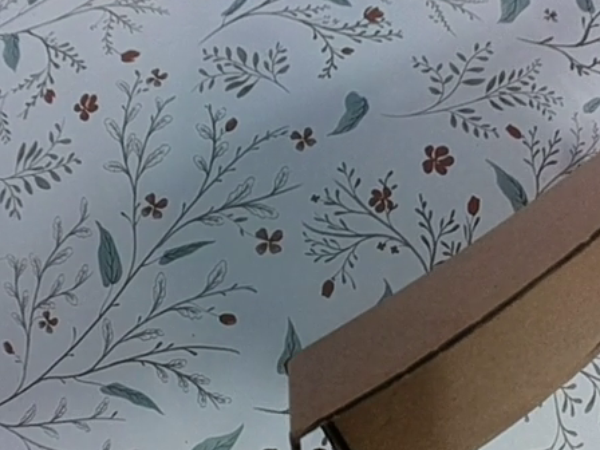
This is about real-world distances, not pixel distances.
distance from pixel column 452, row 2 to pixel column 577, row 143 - 11.0 centimeters.
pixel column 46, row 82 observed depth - 24.7 centimeters.
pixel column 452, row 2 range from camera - 24.1 centimeters.
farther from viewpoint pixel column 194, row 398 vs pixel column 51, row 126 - Pixel column 51, row 126.
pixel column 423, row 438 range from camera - 11.2 centimeters.
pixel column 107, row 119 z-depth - 23.8 centimeters.
